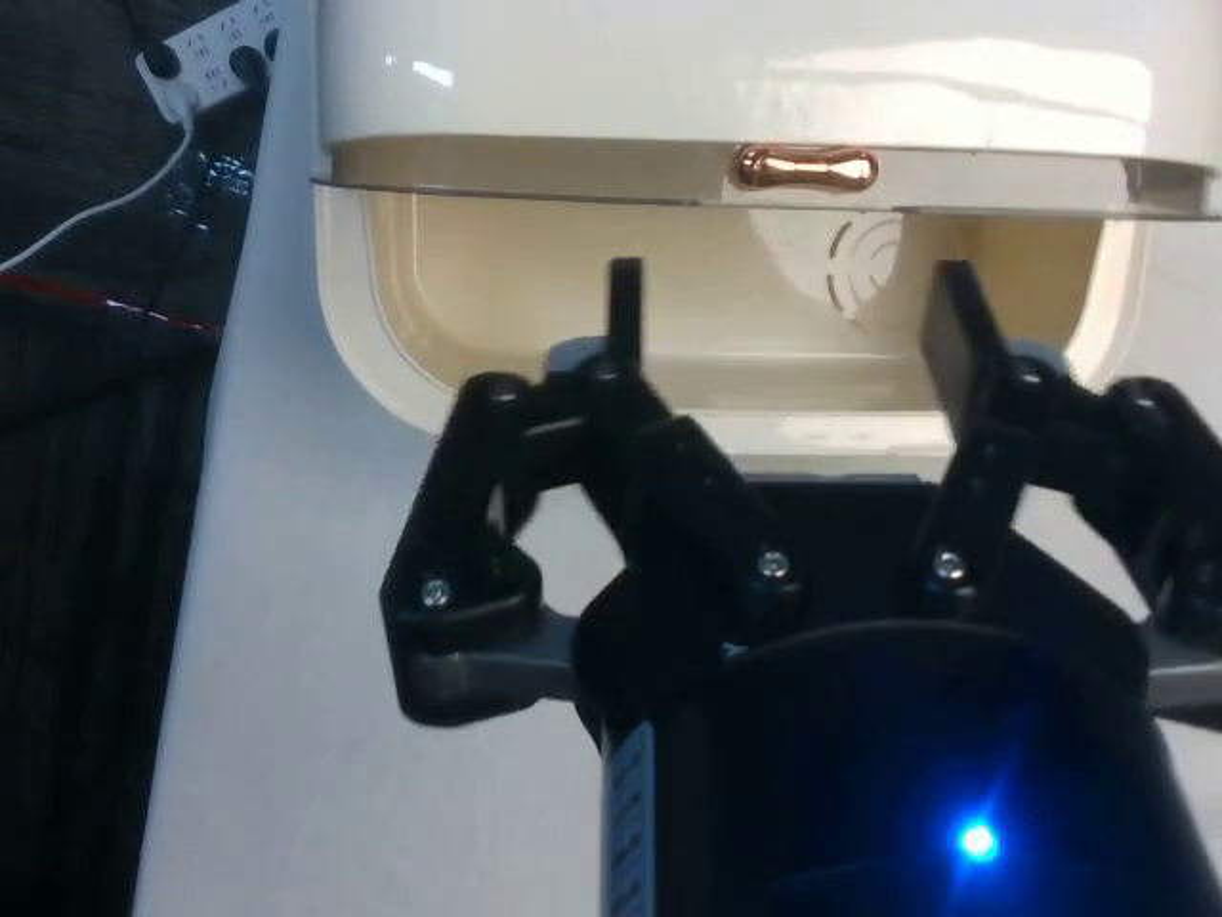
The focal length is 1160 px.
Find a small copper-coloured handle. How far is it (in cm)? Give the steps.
Pixel: (760, 167)
Endpoints: (732, 166), (879, 169)
Apparent size = √((879 − 732)² + (169 − 166)²) = 147 px
True size ≈ 4.5 cm
Depth = focal length × true size ÷ apparent size = 1160 × 4.5 ÷ 147 = 35.5 cm
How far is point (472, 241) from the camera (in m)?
0.617
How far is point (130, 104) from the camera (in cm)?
135.5
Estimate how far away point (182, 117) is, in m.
1.334
